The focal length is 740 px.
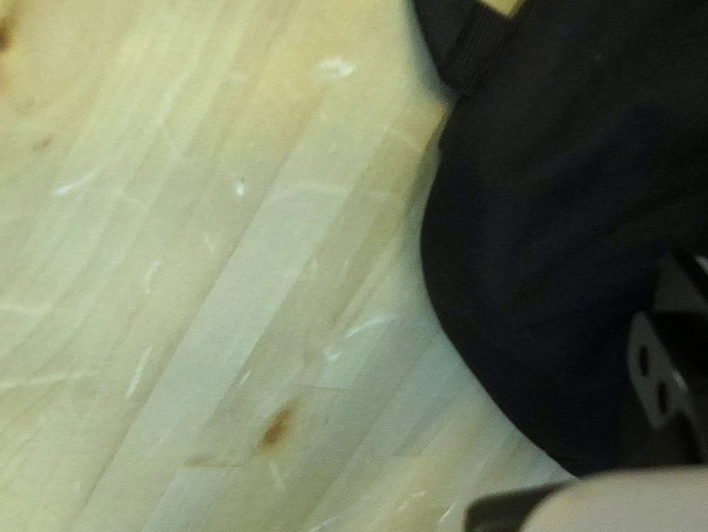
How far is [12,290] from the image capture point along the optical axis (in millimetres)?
200

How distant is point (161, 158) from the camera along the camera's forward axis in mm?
200

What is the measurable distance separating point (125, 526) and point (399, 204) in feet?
0.51

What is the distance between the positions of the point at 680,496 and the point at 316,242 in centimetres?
17.3

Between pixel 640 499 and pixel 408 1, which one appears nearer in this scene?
pixel 640 499

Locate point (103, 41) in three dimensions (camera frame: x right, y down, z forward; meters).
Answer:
(-0.056, -0.051, 0.176)

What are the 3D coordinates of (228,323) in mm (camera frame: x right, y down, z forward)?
(-40, 19, 246)

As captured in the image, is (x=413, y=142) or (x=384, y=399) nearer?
(x=413, y=142)

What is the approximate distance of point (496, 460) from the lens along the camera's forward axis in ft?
1.36

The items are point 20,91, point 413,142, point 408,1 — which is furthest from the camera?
point 413,142

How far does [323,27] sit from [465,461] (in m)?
0.27

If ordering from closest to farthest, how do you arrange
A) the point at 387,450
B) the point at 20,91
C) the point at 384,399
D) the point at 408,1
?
the point at 20,91 → the point at 408,1 → the point at 384,399 → the point at 387,450

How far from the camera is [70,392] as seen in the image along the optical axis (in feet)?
0.75

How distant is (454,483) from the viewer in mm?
405

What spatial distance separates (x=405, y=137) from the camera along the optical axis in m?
0.24

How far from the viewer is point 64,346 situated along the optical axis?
8.60 inches

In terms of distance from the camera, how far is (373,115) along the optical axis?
22.7 cm

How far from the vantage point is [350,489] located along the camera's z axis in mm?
348

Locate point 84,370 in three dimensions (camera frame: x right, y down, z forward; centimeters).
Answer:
(-8.0, 3.1, 22.7)

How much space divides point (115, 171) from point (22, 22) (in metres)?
0.04

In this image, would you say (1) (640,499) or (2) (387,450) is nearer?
(1) (640,499)

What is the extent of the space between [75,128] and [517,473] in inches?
13.51

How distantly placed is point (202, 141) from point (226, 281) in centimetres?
5.0
